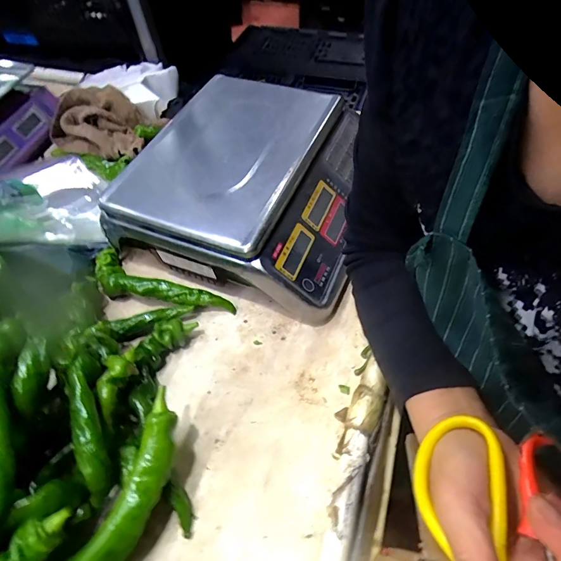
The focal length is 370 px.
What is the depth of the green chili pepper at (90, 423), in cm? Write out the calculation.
Endpoints: (70, 364), (103, 499)
Physical size ≈ 13.4 cm
Size in the image = √((103 - 70)² + (499 - 364)²) = 139 px
Distance = focal length × physical size / size in the image = 370 × 13.4 / 139 = 35.7 cm
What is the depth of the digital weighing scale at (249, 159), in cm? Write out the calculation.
Endpoints: (305, 29), (303, 323)
Physical size ≈ 43.5 cm
Size in the image = √((305 - 303)² + (323 - 29)²) = 294 px
Distance = focal length × physical size / size in the image = 370 × 43.5 / 294 = 54.7 cm
